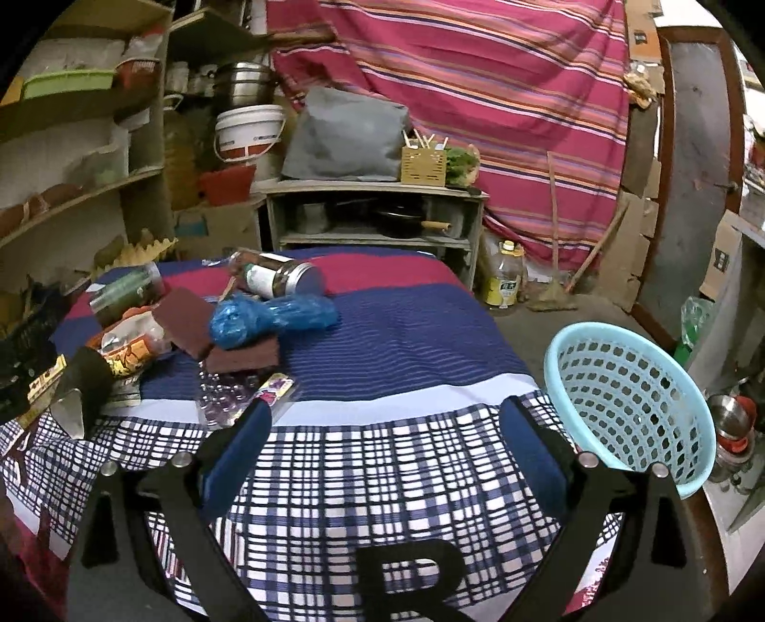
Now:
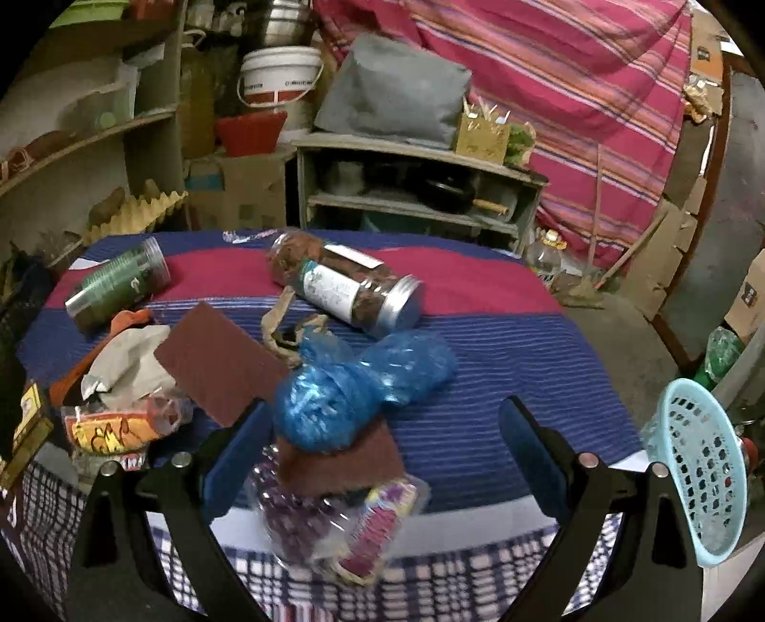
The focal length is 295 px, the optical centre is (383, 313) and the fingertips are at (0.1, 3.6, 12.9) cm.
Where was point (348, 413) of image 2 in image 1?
[242, 321]
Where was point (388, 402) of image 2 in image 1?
[275, 324]
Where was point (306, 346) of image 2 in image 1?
[231, 297]
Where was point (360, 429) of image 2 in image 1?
[253, 335]
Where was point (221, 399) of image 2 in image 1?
[188, 336]
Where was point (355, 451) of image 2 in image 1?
[248, 349]
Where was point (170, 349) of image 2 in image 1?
[161, 310]
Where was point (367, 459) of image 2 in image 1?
[256, 354]
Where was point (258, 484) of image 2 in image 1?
[200, 381]
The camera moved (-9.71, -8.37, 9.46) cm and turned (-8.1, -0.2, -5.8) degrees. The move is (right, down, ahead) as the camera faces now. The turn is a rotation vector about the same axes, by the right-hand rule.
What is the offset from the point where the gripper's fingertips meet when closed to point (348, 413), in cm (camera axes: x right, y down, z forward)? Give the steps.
Match in image 1: (242, 321)
Lens distortion: small
Without the rotation = (242, 321) rotated by (8.1, 0.2, 5.8) degrees = (244, 265)
Parallax in y = 265 − 413 = -148 px
Pixels from centre = 265 − 313 = -48 px
Depth = (focal length × move down − pixels from centre × move ahead) / parallax = (295 × (-8.37) − (-48) × 9.46) / (-148) = (-2469.15 − (-454.08)) / (-148) = -2015.07 / (-148) = 13.6 cm
Right of the camera ≈ -1.7 cm
Down from the camera ≈ 4.8 cm
From the fingertips = (right, down, depth) − fingertips = (-1.7, 4.8, 13.6) − (0.1, 3.6, 12.9) = (-1.8, 1.2, 0.7) cm
Between the fingers? maybe
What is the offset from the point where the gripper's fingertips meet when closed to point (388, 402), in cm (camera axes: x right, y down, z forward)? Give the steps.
Match in image 1: (275, 324)
Lens distortion: small
Without the rotation = (275, 324) rotated by (8.1, 0.2, 5.8) degrees = (277, 271)
Parallax in y = 271 − 402 = -131 px
Pixels from centre = 271 − 313 = -42 px
Depth = (focal length × move down − pixels from centre × move ahead) / parallax = (295 × (-8.37) − (-42) × 9.46) / (-131) = (-2469.15 − (-397.32)) / (-131) = -2071.83 / (-131) = 15.8 cm
Right of the camera = (x − centre x) × depth / focal length = (388 − 383) × 15.8 / 295 = 0.3 cm
Down from the camera = (y − centre y) × depth / focal length = (402 − 313) × 15.8 / 295 = 4.8 cm
From the fingertips = (right, down, depth) − fingertips = (0.3, 4.8, 15.8) − (0.1, 3.6, 12.9) = (0.2, 1.2, 2.9) cm
Between the fingers? no
